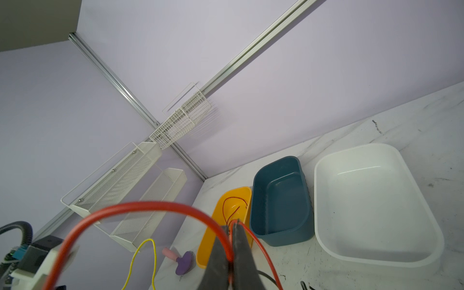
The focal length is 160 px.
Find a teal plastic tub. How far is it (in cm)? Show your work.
Position in the image: (282, 216)
Endpoints: (269, 163), (286, 245)
Size in the image = √((286 − 269)² + (245 − 163)²) = 84 px
Actual size ≈ 24.4 cm
Depth = focal length × actual size ÷ size in the image = 160 × 24.4 ÷ 84 = 46.5 cm
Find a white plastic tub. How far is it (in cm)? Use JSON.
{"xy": [377, 228], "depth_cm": 31.1}
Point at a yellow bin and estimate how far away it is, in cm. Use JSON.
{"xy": [232, 206], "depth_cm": 62.9}
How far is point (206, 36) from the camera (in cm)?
57.6
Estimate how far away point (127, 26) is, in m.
0.65
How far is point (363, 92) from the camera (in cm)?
51.9
